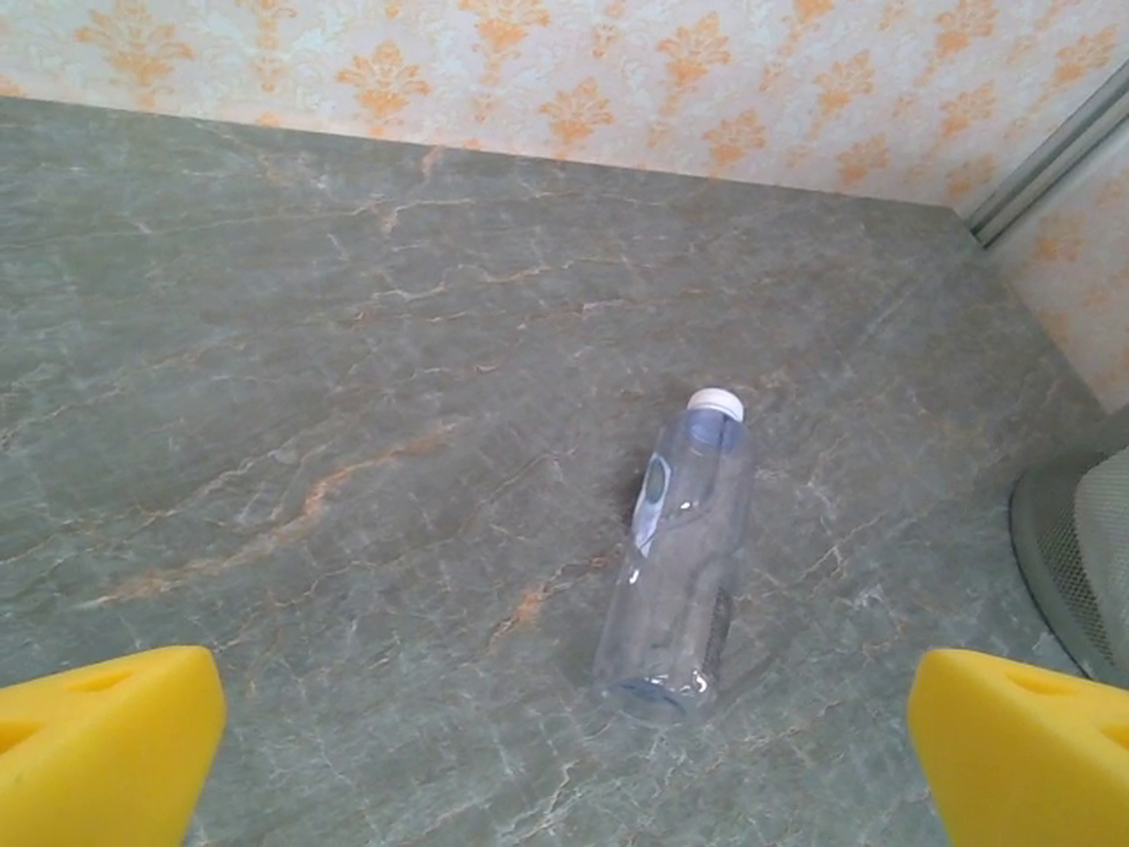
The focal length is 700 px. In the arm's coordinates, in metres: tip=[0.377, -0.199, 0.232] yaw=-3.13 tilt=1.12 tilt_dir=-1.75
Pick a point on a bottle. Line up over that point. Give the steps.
Bottle: pixel (680, 565)
Spot straight below the gripper: (365, 838)
Gap right in the picture ≈ 0.114 m
Gap up in the picture ≈ 0.105 m
Picture right, in the arm's axes = (cos(yaw), sin(yaw)) = (cos(-3.13), sin(-3.13)) = (-1.000, -0.012)
Picture up, in the arm's axes = (-sin(yaw), cos(yaw)) = (0.012, -1.000)
Move = gap right × picture right + gap up × picture up = 0.114 × (-1.000, -0.012) + 0.105 × (0.012, -1.000) = (-0.113, -0.106) m
Goal = tip + move = (0.377, -0.199) + (-0.113, -0.106) = (0.264, -0.305) m
Distance to move = √((-0.113)² + (-0.106)²) = 0.155 m
Lined up before moving (within 0.02 m)? 0.155 ≥ 0.02, so no
